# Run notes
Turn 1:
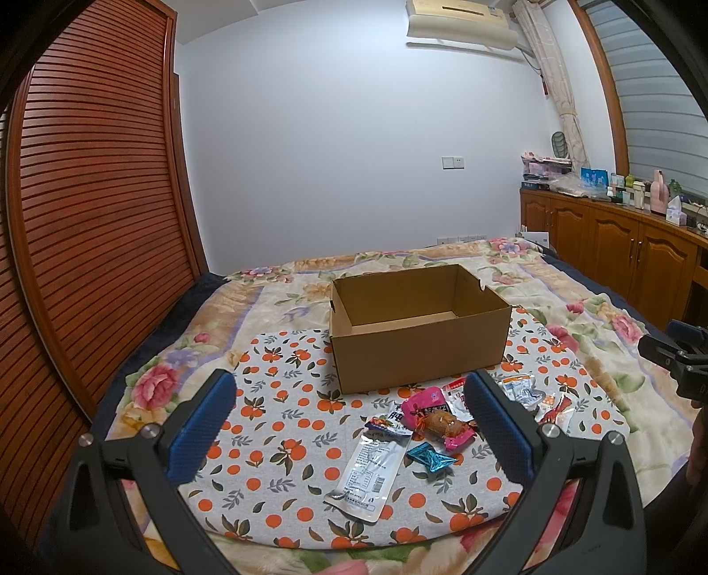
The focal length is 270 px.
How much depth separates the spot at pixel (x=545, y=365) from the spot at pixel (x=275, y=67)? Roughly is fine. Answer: 1.0 m
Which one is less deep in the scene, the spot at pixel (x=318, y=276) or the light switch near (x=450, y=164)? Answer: The spot at pixel (x=318, y=276)
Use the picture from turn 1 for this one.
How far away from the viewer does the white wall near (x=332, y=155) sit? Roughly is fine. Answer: 1.7 m
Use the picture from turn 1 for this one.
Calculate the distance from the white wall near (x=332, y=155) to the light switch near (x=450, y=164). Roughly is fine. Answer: 0.9 m
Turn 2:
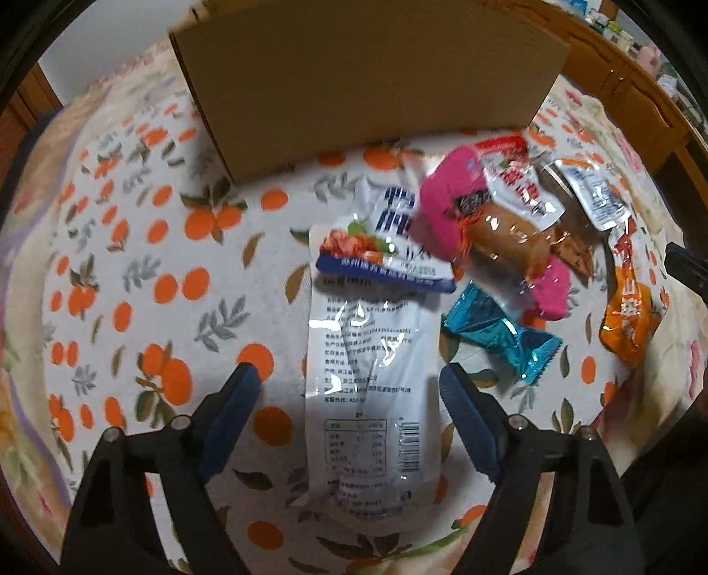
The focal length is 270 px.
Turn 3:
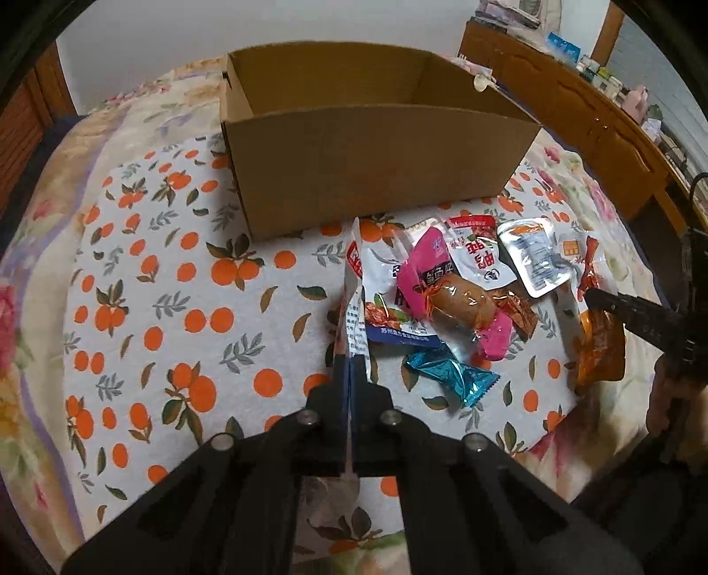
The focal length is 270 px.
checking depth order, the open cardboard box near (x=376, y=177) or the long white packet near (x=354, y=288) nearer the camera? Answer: The long white packet
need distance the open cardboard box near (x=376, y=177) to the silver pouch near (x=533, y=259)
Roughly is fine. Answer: 0.2 m
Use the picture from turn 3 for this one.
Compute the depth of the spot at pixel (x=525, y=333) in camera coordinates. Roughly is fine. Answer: 0.2 m
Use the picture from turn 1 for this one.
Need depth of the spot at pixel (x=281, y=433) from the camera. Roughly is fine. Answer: 0.4 m
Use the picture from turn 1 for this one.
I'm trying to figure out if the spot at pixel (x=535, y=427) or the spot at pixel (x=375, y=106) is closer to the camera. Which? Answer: The spot at pixel (x=535, y=427)
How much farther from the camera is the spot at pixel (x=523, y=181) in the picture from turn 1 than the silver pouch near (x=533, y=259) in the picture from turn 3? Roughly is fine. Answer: 1.5 m
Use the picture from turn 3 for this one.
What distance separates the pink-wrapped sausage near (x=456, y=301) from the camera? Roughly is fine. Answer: 0.2 m
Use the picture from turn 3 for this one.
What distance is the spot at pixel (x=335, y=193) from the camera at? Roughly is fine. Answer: 0.2 m
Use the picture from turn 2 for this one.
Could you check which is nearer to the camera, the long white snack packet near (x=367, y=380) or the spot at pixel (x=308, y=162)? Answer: The long white snack packet near (x=367, y=380)
